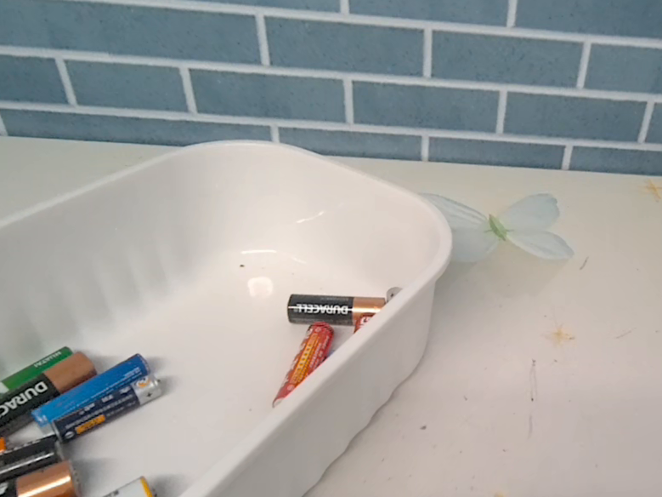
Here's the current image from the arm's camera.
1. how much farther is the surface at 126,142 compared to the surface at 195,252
The surface at 126,142 is 17.6 centimetres farther back.
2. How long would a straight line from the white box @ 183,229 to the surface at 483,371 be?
Roughly 18.1 centimetres.
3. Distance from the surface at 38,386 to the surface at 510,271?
~24.4 centimetres
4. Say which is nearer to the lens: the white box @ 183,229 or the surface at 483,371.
The surface at 483,371 is nearer.
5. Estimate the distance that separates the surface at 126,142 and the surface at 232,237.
Just about 20.8 centimetres.
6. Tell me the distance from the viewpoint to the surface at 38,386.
27.8 centimetres.
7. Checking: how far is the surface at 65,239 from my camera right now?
Roughly 30.0 centimetres from the viewpoint.
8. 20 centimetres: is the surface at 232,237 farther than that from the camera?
yes
